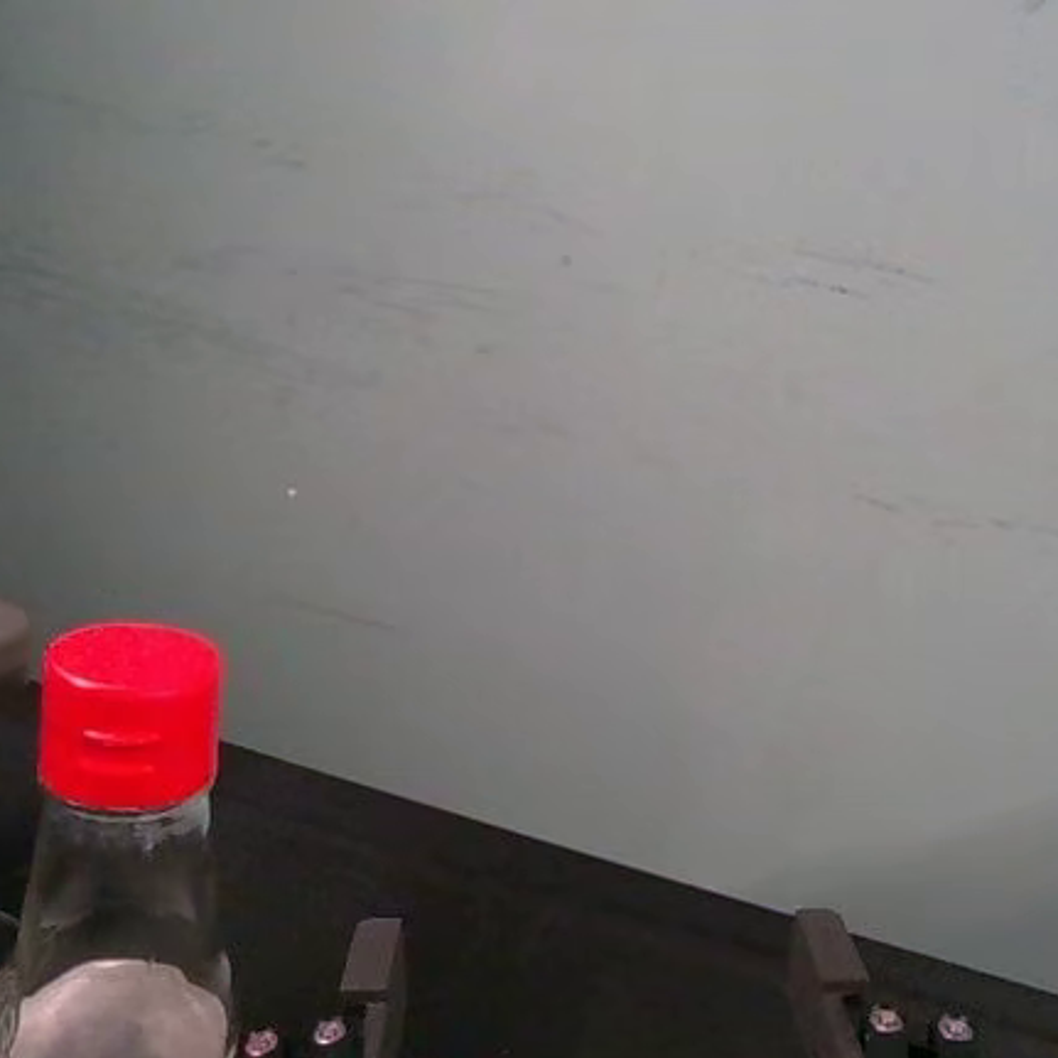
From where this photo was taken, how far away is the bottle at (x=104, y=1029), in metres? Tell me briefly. The bottle at (x=104, y=1029) is at a depth of 0.176 metres.
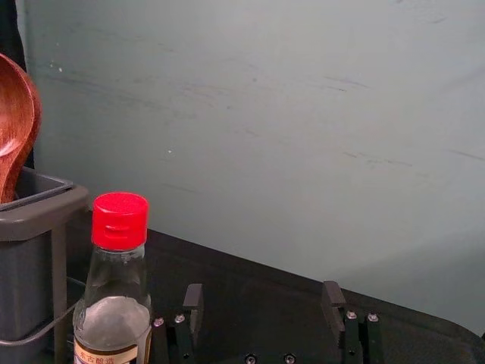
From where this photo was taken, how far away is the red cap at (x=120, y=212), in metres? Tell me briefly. The red cap at (x=120, y=212) is at a depth of 0.154 metres.
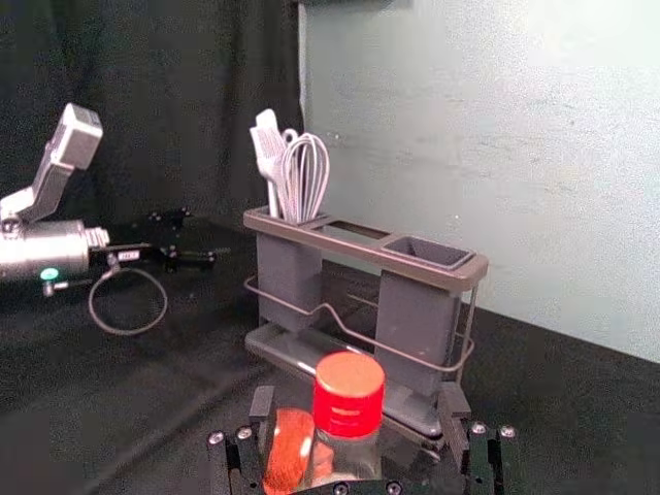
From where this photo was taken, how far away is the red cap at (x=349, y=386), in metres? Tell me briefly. The red cap at (x=349, y=386) is at a depth of 0.158 metres.
